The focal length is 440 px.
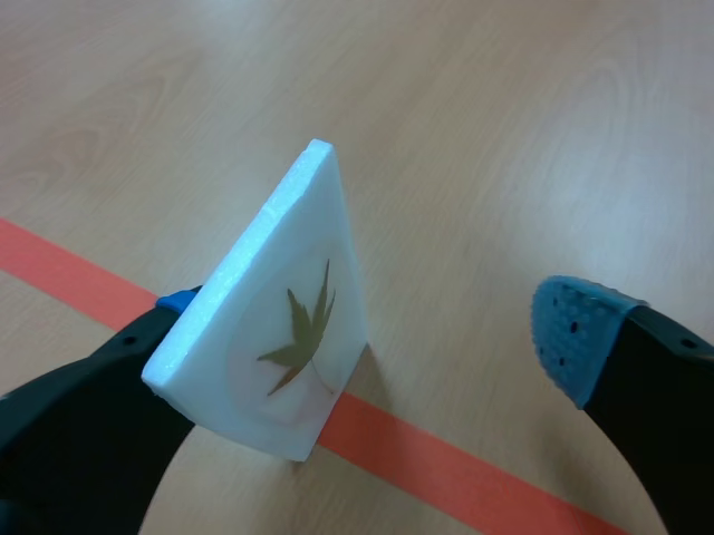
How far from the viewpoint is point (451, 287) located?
171mm

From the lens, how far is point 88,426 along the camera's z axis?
71 mm

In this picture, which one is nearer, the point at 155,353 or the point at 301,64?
the point at 155,353

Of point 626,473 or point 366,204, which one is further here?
point 366,204

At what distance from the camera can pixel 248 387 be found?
3.56 inches

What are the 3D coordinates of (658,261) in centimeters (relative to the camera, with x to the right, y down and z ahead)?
(11.9, -0.6, 17.4)

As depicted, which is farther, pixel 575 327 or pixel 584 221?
pixel 584 221

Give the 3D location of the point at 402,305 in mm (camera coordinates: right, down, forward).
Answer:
(16, 12, 168)

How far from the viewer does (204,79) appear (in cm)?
23.8

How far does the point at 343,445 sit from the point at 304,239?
85 mm

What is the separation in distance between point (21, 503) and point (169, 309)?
41mm

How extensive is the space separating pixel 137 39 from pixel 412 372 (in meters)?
0.254

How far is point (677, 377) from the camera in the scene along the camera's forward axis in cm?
7.6

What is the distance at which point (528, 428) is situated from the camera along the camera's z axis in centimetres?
14.5

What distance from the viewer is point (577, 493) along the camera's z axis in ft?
0.442

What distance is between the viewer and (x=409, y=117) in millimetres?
218

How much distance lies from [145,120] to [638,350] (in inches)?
9.26
